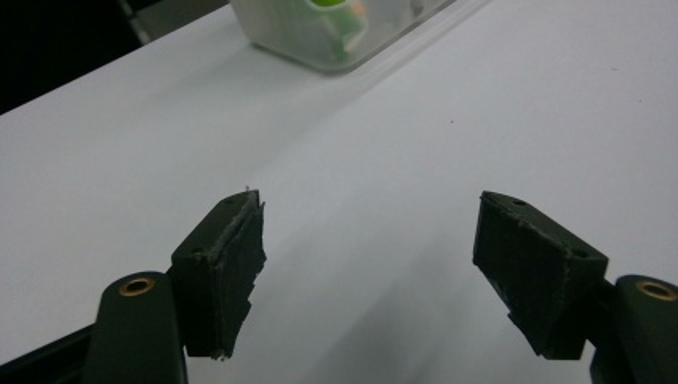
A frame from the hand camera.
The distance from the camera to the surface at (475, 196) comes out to 17 centimeters.
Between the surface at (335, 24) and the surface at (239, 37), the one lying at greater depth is the surface at (239, 37).
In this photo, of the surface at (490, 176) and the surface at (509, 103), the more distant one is the surface at (509, 103).
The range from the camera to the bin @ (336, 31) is 22 centimeters.
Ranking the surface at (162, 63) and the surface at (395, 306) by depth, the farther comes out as the surface at (162, 63).
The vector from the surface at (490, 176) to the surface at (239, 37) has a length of 27 centimeters.
